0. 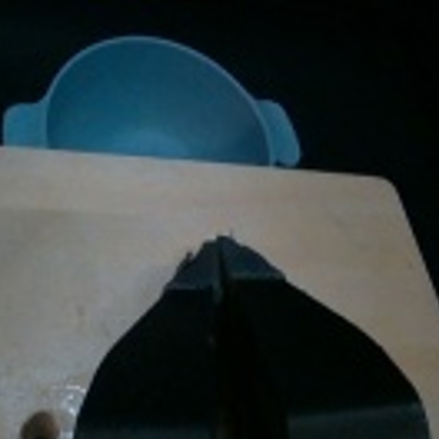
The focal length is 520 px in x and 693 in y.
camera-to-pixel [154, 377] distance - 3.3 inches.
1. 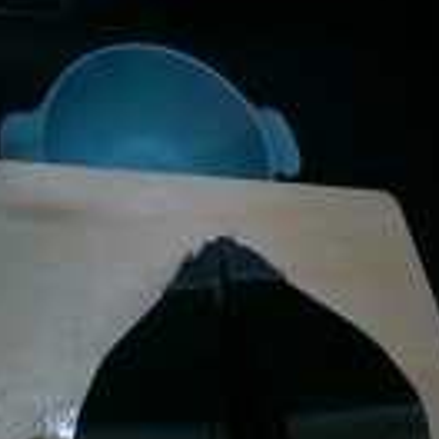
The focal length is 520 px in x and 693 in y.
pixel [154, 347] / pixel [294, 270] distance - 3.2 inches.
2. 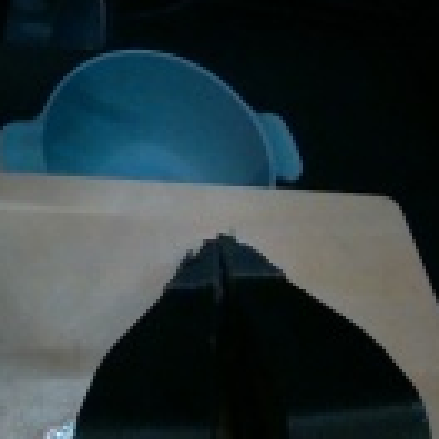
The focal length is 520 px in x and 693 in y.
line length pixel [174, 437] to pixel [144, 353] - 0.7 inches.
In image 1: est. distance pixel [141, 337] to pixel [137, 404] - 0.7 inches.
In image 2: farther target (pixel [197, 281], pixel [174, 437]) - Pixel [197, 281].
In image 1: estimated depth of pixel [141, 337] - 3.7 inches.
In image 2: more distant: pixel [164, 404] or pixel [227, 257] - Pixel [227, 257].
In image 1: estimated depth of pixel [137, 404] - 3.0 inches.
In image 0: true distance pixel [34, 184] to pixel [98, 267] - 1.2 inches.
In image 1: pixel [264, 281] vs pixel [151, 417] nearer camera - Pixel [151, 417].
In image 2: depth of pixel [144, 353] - 3.5 inches.
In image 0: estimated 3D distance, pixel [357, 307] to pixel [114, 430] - 4.4 inches.
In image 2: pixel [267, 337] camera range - 3.7 inches.
